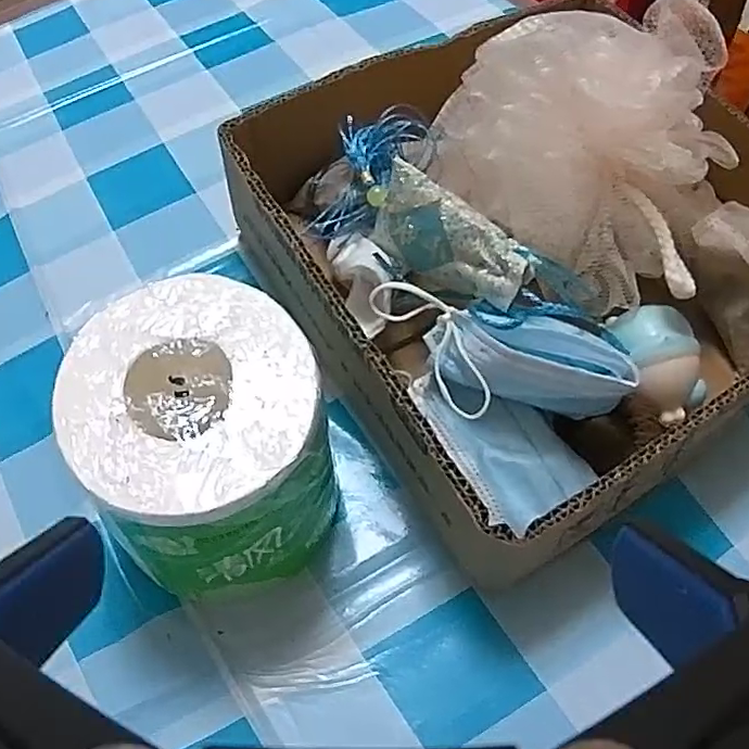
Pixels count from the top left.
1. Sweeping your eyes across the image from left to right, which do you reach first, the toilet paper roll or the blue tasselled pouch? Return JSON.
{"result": "the toilet paper roll"}
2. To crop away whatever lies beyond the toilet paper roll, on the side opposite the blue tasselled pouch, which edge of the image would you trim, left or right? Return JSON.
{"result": "left"}
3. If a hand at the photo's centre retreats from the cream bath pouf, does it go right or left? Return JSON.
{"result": "left"}
